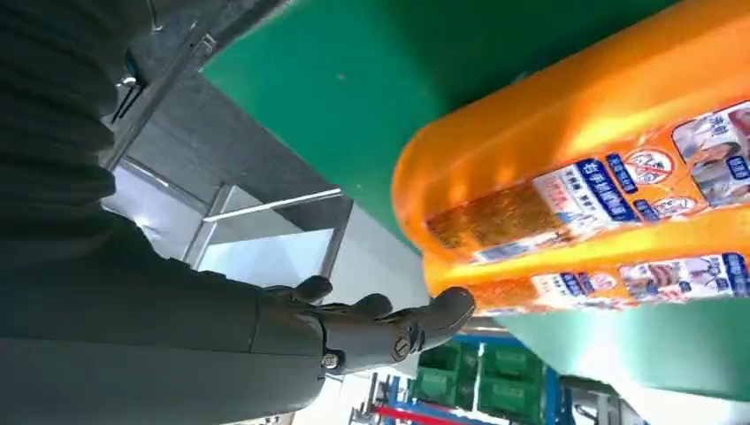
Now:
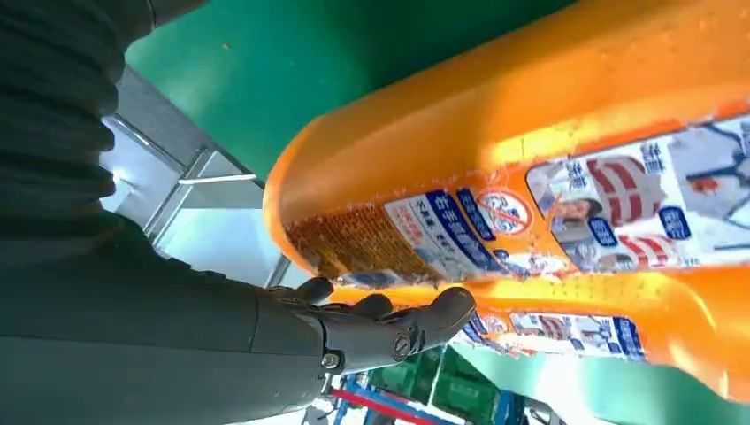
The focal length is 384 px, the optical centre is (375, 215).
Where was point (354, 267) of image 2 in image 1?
[489, 242]
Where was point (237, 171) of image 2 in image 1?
[257, 202]
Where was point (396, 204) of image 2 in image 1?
[546, 176]
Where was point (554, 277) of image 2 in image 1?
[682, 218]
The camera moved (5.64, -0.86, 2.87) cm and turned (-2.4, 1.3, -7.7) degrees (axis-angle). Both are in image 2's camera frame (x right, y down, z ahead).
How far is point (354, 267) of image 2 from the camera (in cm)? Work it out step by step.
Match in image 1: (489, 242)
Lens distortion: small
With the camera's turn undone = (489, 242) rotated by (2.4, -1.3, 7.7) degrees = (476, 240)
Shift in x = 476 - 354 = 122 px
Pixels from centre = 476 - 375 = 101 px
Depth = (focal length × move right - pixels from centre × move ahead) / shift = (384 × 5.64 - 101 × 2.87) / 122 = (2165.76 - 289.87) / 122 = 1875.89 / 122 = 15.4 cm
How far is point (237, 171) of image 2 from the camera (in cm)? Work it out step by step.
Match in image 1: (257, 202)
Lens distortion: small
With the camera's turn undone = (257, 202) rotated by (2.4, -1.3, 7.7) degrees = (251, 169)
Shift in x = 251 - 237 = 14 px
Pixels from centre = 251 - 375 = -124 px
Depth = (focal length × move right - pixels from centre × move ahead) / shift = (384 × 5.64 - (-124) × 2.87) / 14 = (2165.76 - (-355.88)) / 14 = 2521.64 / 14 = 180.1 cm
